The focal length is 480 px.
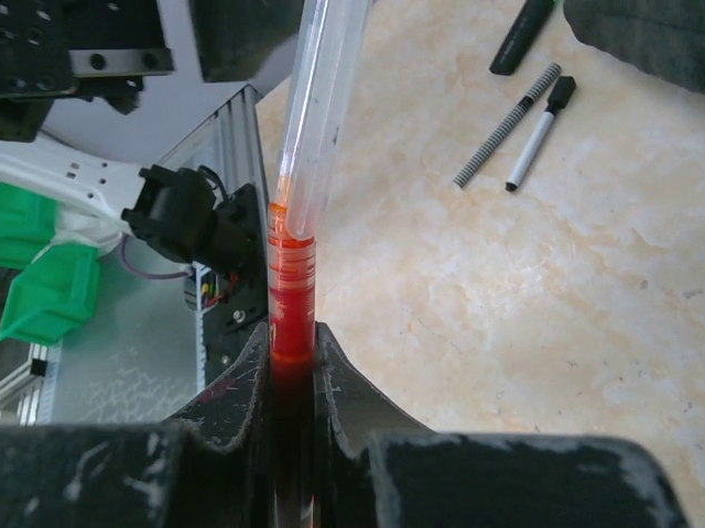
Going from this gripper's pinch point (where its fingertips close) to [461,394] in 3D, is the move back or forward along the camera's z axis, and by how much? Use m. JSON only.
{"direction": "forward", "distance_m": 0.215}

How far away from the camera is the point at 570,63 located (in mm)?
421

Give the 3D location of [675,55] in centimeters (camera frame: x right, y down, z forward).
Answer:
(18.9, -12.2, 29.5)

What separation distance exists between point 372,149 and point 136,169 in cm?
24.7

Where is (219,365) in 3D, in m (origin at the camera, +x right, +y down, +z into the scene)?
(-0.148, 0.113, 0.517)

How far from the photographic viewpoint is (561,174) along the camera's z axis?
1.267 feet

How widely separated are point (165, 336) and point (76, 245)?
0.292 m

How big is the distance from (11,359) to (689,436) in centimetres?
341.9

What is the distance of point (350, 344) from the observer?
438 millimetres

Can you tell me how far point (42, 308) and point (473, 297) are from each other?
2.103ft

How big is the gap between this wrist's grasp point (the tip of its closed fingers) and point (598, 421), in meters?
0.246

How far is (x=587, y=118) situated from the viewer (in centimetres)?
39.2

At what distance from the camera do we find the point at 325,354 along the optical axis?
11.2 centimetres

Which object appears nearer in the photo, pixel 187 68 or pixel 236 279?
pixel 236 279

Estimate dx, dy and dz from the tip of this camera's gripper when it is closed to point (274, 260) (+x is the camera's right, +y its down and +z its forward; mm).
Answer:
(2, -22, -55)

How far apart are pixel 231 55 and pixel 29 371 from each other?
801 millimetres

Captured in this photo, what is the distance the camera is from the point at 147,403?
1.855ft

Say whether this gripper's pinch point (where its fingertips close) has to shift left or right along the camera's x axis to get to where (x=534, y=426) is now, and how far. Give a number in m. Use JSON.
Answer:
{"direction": "right", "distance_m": 0.138}

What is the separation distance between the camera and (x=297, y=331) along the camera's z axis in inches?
3.92

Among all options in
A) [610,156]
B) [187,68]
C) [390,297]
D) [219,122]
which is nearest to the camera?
[610,156]

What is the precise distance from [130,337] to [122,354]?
0.085 feet

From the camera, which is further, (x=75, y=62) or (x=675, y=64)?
(x=675, y=64)

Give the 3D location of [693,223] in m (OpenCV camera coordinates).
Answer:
(0.217, -0.026, 0.322)

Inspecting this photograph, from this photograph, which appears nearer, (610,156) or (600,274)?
(600,274)

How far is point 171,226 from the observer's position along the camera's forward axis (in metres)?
0.456

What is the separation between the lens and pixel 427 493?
0.107ft

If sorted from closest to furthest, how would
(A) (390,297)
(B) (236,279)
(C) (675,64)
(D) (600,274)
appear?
(C) (675,64) → (D) (600,274) → (A) (390,297) → (B) (236,279)
